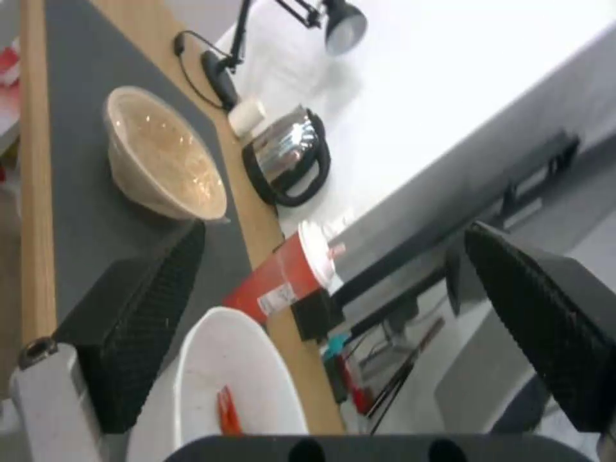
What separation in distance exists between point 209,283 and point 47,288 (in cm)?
24.6

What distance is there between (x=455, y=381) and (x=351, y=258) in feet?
4.137

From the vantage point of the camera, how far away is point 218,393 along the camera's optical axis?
42.9 centimetres

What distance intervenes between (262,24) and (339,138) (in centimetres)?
55.3

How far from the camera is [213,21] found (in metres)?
1.272

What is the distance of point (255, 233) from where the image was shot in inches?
31.15

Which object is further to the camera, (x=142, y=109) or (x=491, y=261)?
(x=142, y=109)

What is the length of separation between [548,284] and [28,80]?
1.650ft

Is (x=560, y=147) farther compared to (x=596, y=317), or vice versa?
(x=560, y=147)

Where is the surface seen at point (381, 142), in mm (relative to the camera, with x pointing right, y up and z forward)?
(215, 187, 917)

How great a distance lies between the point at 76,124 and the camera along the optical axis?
40.0 cm

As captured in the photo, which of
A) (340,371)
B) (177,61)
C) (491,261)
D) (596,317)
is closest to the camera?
(596,317)

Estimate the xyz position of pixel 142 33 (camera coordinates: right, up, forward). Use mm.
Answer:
(-353, 309, 659)

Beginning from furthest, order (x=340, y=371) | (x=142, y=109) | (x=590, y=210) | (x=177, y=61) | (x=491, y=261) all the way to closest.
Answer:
(x=340, y=371) > (x=590, y=210) > (x=177, y=61) > (x=142, y=109) > (x=491, y=261)

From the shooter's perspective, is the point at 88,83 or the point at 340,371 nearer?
the point at 88,83

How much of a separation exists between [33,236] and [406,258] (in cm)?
84.7

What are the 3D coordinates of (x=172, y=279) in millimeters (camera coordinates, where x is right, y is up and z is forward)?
(-41, -12, 94)

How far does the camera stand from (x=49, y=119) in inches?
14.41

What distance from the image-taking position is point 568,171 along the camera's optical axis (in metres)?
0.779

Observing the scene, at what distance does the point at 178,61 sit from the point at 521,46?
2.869ft

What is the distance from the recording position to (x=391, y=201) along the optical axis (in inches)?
35.23

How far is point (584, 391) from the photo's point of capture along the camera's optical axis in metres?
0.071

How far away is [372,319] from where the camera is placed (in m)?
1.460
